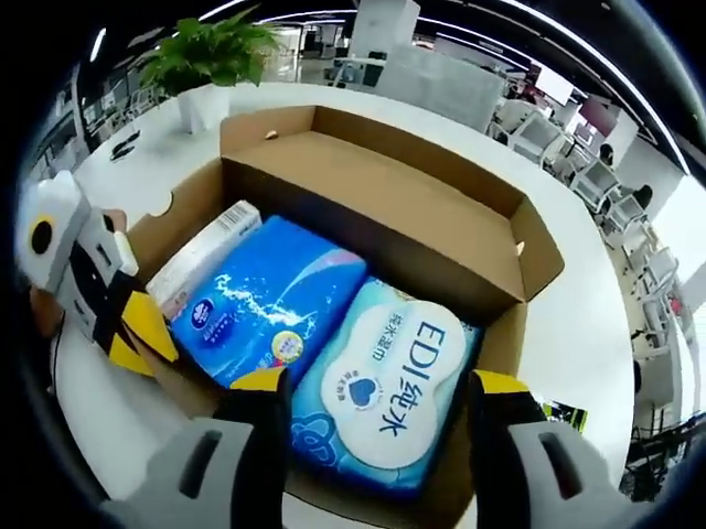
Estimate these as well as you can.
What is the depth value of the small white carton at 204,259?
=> 14.2cm.
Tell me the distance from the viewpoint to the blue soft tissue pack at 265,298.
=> 14.0cm.
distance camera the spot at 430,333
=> 14.2cm.
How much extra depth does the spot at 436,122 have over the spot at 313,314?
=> 43.5cm.
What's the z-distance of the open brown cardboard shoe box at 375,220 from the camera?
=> 14.9cm.
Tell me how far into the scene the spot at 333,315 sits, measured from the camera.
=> 14.6cm.
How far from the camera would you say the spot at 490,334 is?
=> 14.7cm.
